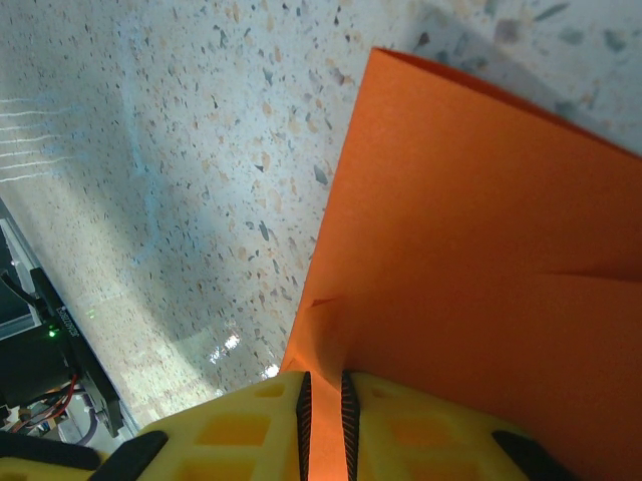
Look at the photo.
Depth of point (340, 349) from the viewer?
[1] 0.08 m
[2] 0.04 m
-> [1] 0.08 m
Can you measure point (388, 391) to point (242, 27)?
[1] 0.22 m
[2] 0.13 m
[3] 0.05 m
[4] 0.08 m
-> [4] 0.08 m
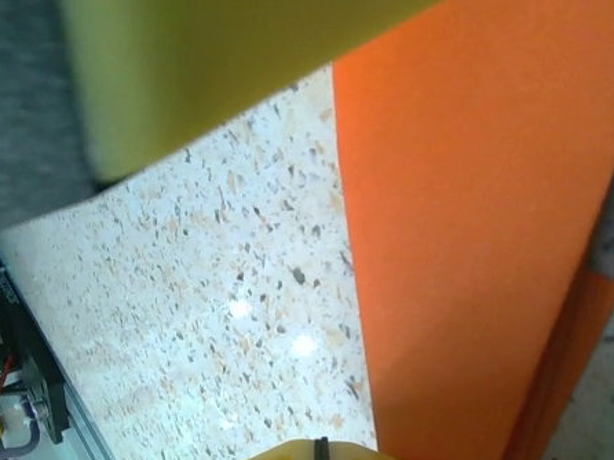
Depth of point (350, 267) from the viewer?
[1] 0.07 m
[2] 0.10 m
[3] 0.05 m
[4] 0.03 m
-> [2] 0.10 m
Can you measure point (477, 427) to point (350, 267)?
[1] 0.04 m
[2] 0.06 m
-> [1] 0.04 m
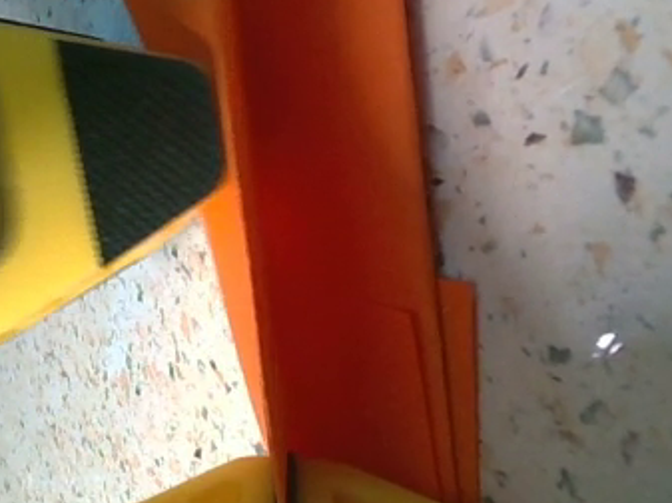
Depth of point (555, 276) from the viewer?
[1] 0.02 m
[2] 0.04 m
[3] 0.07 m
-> [3] 0.07 m
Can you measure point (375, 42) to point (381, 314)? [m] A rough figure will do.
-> 0.03 m
